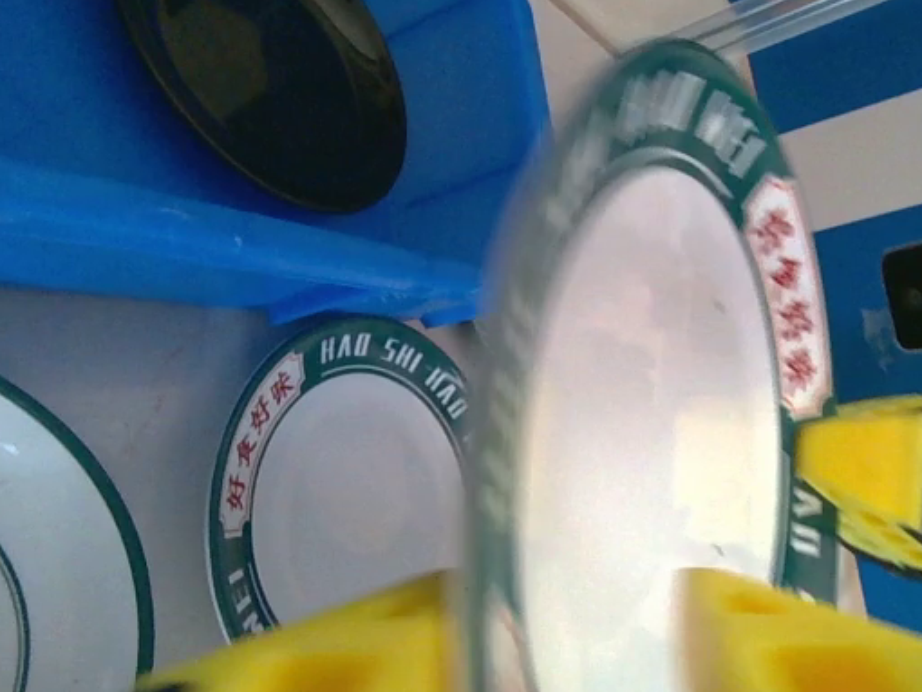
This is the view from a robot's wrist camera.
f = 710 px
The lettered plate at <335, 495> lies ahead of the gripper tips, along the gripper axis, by 17.7 cm.
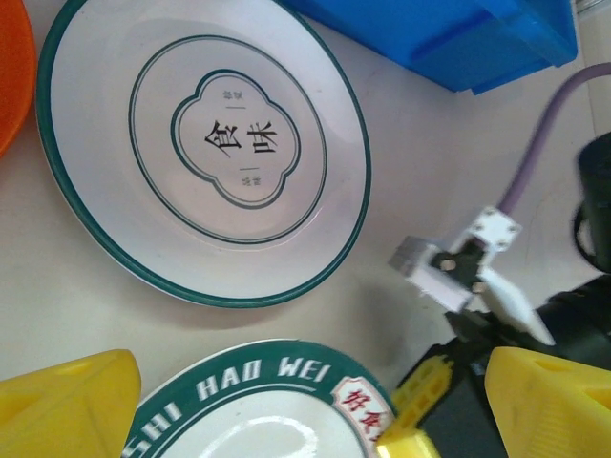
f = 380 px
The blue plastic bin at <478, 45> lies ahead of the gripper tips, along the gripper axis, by 24.3 cm.
